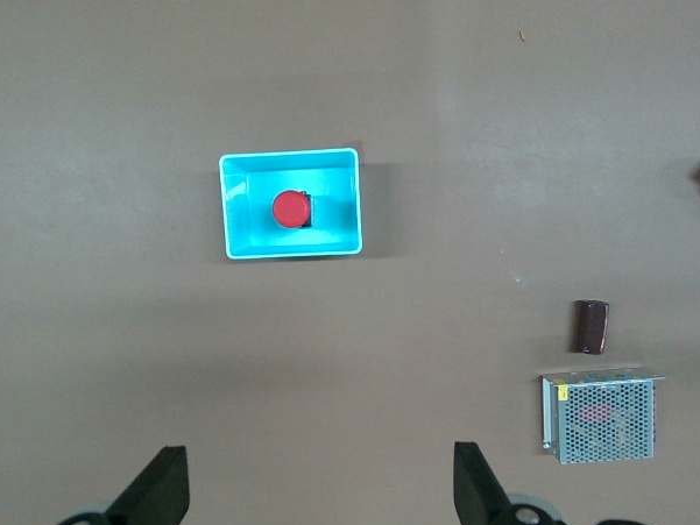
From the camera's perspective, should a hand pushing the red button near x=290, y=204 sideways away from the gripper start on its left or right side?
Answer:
right
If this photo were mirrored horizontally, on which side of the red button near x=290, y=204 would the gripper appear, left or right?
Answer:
left
